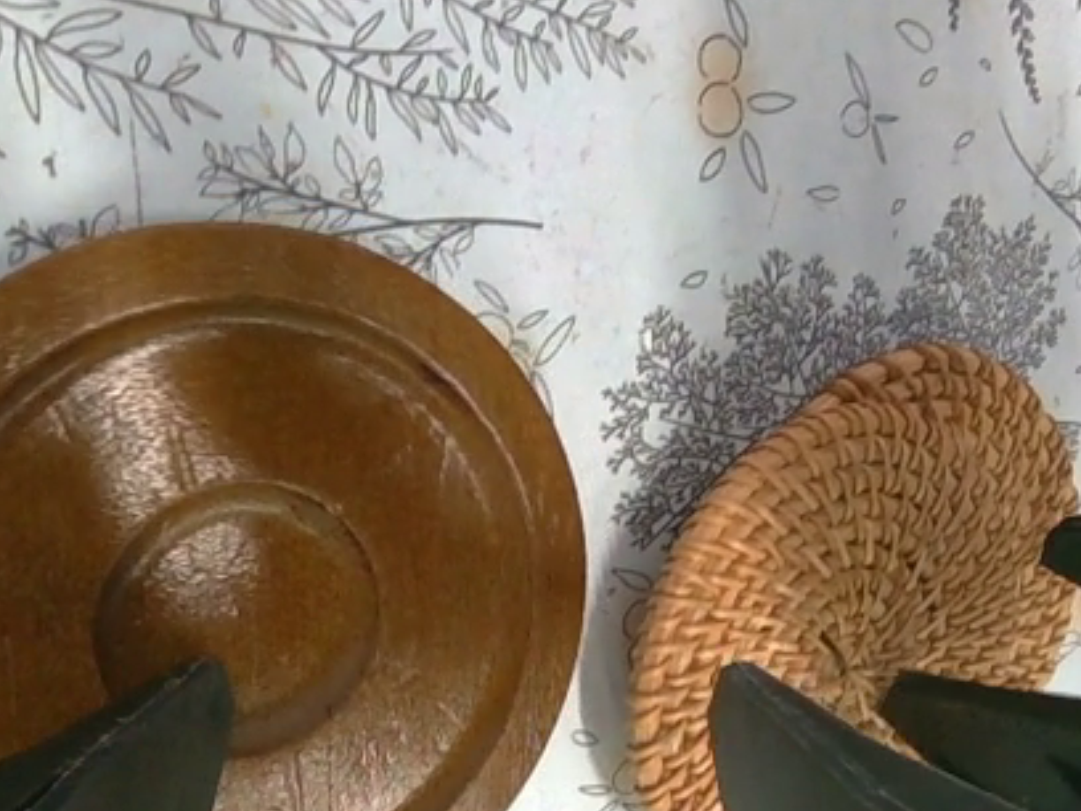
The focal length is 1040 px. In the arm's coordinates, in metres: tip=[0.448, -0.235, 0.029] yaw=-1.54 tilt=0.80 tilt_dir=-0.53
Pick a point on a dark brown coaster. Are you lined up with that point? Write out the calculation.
Dark brown coaster: pixel (192, 592)
Spot straight below the gripper: (429, 659)
Offset right in the picture ≈ -0.035 m
Offset up in the picture ≈ 0.015 m
Picture right, in the arm's axes = (cos(yaw), sin(yaw)) = (cos(-1.54), sin(-1.54)) = (0.031, -1.000)
Picture up, in the arm's axes = (-sin(yaw), cos(yaw)) = (1.000, 0.031)
Move = offset right × picture right + offset up × picture up = -0.035 × (0.031, -1.000) + 0.015 × (1.000, 0.031) = (0.014, 0.035) m
New position = tip + move = (0.448, -0.235) + (0.014, 0.035) = (0.462, -0.200) m
Length of the move = √(0.014² + 0.035²) = 0.038 m
Lined up (within 0.02 m)? 0.038 ≥ 0.02, so no
